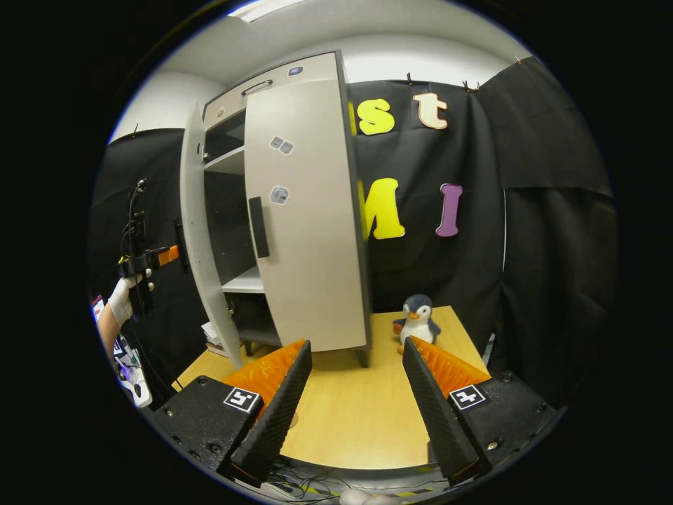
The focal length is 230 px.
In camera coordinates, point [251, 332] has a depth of 0.682 m.
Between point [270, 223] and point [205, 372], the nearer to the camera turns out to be point [270, 223].
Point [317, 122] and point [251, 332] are 0.734 m apart.
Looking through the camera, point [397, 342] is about 0.699 m away.
